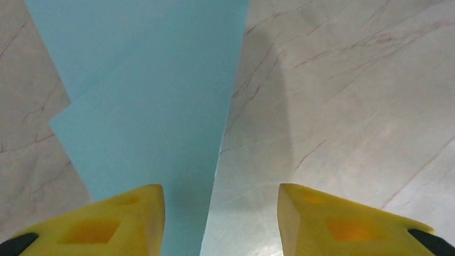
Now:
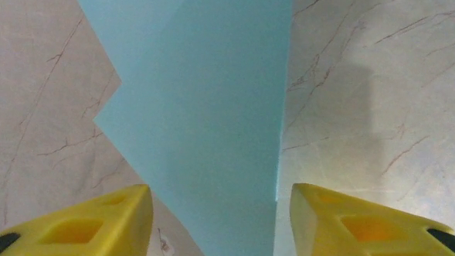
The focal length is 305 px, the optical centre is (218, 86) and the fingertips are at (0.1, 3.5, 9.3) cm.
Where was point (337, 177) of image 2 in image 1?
[262, 173]
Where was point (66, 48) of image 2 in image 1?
[5, 51]
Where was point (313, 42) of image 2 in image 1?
[247, 63]
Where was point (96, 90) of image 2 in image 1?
[40, 96]
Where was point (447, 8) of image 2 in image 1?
[342, 45]
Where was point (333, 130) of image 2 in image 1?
[260, 135]
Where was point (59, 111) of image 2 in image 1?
out of view
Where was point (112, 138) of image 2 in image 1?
[64, 143]
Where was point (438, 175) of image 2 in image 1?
[333, 169]
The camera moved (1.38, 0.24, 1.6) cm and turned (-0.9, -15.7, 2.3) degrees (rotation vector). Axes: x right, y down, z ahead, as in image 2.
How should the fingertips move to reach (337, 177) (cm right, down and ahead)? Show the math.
In image 1: (262, 173)
Lens distortion: small, but the shift is too small to rely on once the turn is undone
Estimated depth ≈ 10.3 cm
Right of the camera = (x − centre x) × depth ÷ focal length = (337 − 218) × 10.3 ÷ 305 = 4.0 cm
Down from the camera = (y − centre y) × depth ÷ focal length = (177 − 86) × 10.3 ÷ 305 = 3.1 cm
Offset = (right, down, depth) − fingertips = (4.0, 3.1, 10.3) − (0.1, 3.5, 9.3) = (3.9, -0.4, 1.0) cm
If I closed now, would that point be between the fingertips? maybe
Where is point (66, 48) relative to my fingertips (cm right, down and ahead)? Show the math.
In image 1: (5, 51)
Lens distortion: small
With the camera's turn undone = (5, 51) rotated by (0.9, 15.7, -2.3) degrees = (110, 57)
Parallax in x = 110 − 66 = 44 px
Pixels from centre = 110 − 218 = -108 px
Depth = (focal length × move right − pixels from centre × move ahead) ÷ parallax = (305 × 1.38 − (-108) × 1.6) ÷ 44 = (420.9 − (-172.8)) ÷ 44 = 593.7 ÷ 44 = 13.5 cm
Right of the camera = (x − centre x) × depth ÷ focal length = (66 − 218) × 13.5 ÷ 305 = -6.7 cm
Down from the camera = (y − centre y) × depth ÷ focal length = (48 − 86) × 13.5 ÷ 305 = -1.7 cm
Offset = (right, down, depth) − fingertips = (-6.7, -1.7, 13.5) − (0.1, 3.5, 9.3) = (-6.8, -5.2, 4.2) cm
If I closed now, would that point be between the fingertips? no
